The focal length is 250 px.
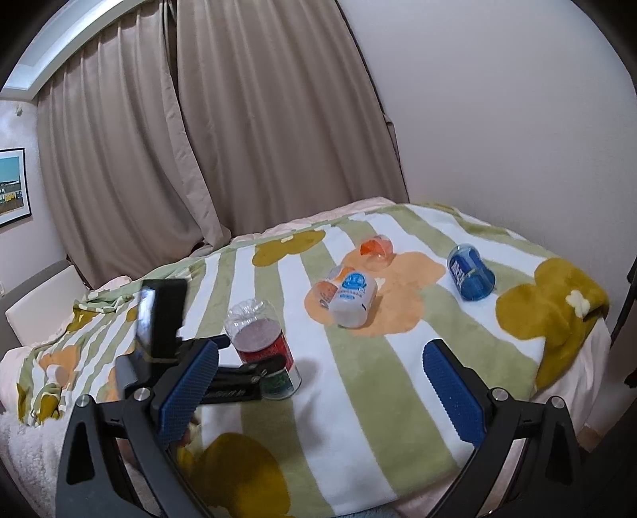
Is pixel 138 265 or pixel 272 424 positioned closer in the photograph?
pixel 272 424

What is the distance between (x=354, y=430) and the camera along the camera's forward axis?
206 millimetres

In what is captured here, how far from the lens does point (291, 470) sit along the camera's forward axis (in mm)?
182

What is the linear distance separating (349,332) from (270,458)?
7.97 inches

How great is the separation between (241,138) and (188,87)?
47.4 centimetres

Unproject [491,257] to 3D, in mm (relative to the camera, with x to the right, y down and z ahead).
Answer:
(322, -25, 373)

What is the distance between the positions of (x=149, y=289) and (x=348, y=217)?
68.5 centimetres

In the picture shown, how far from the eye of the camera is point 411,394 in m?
0.220

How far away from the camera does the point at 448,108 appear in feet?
1.931

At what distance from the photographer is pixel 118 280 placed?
100.9 centimetres

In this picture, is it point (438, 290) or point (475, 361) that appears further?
point (438, 290)

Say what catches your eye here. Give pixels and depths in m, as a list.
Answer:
- blue cup (469, 277): 0.304 m
- orange cup (376, 253): 0.499 m
- blue logo (355, 281): 0.359 m

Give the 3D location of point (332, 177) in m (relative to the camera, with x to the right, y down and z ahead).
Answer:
(0.071, -0.465, 1.164)

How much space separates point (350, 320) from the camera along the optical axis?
1.114ft

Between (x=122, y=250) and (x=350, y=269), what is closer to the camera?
(x=350, y=269)

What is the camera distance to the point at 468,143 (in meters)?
0.580

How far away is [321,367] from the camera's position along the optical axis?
0.297 m

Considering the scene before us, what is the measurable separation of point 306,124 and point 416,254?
37.83 inches
